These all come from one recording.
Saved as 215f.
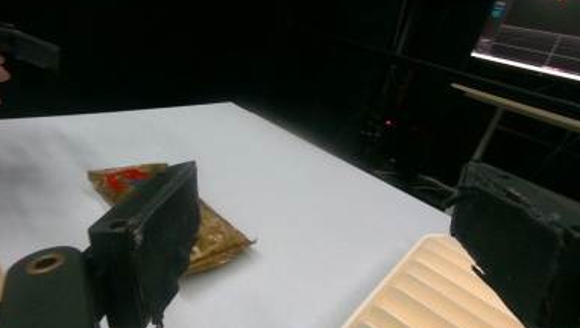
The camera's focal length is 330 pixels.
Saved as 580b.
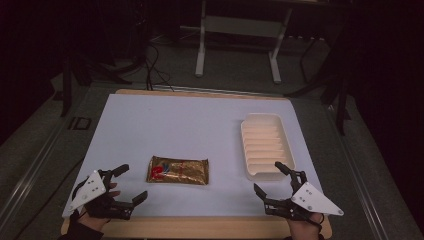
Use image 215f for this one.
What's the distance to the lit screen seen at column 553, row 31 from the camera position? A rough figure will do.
1.3 meters
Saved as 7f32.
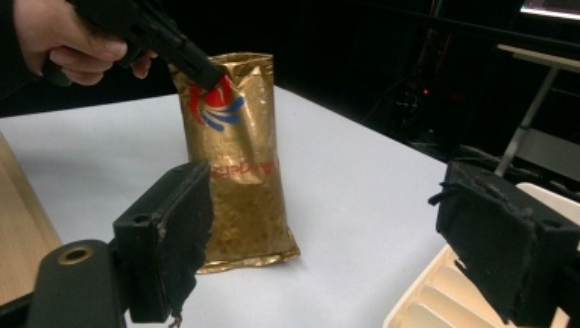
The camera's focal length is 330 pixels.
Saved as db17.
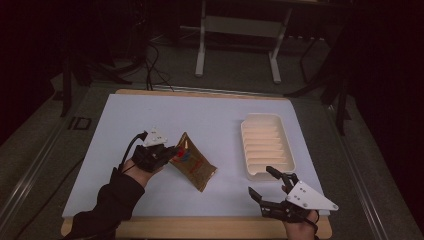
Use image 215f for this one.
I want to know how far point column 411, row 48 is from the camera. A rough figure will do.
1.9 meters
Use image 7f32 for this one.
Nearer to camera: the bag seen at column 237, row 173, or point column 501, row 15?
The bag seen at column 237, row 173
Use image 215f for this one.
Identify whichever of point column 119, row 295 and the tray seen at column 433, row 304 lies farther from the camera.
The tray seen at column 433, row 304
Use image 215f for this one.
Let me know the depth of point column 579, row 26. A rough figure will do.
1.3 meters
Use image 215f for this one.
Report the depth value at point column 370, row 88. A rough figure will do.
1.8 meters
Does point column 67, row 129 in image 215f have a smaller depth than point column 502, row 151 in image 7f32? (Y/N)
Y
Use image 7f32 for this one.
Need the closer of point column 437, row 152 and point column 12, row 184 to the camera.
Point column 12, row 184
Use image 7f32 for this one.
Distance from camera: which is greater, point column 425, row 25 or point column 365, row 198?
Point column 425, row 25
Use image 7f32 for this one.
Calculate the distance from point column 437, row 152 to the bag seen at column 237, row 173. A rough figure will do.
1.9 meters
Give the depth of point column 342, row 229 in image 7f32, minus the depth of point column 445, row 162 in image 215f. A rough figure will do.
-1.6 meters
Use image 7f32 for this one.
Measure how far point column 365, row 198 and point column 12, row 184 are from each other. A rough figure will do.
0.4 meters
